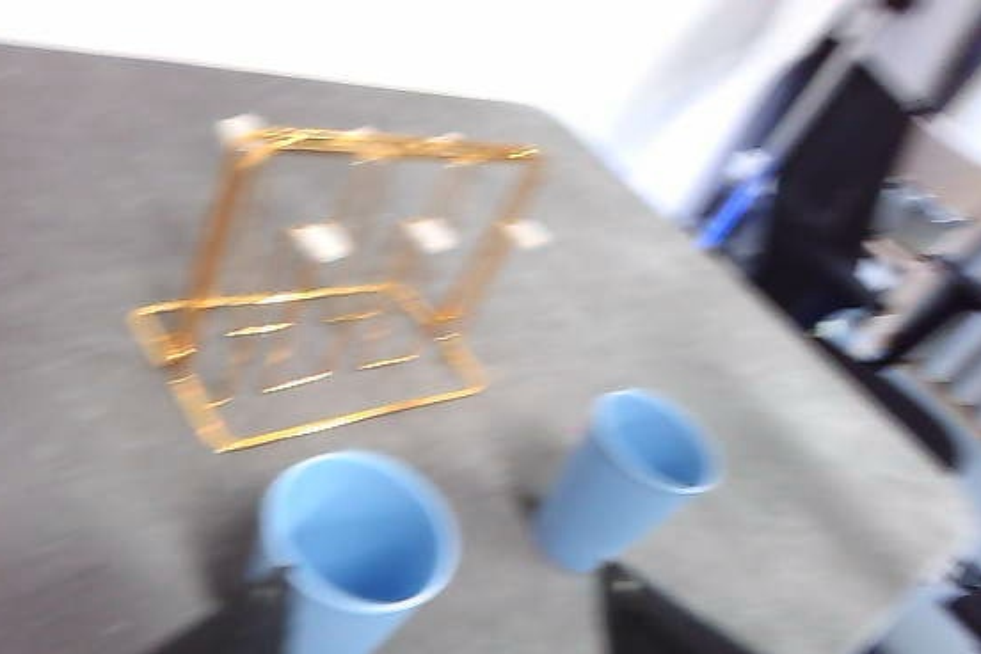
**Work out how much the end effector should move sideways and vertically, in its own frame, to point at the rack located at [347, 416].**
left: 67 mm, down: 113 mm

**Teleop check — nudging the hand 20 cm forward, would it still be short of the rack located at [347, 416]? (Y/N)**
Y

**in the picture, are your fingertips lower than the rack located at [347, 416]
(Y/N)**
Y

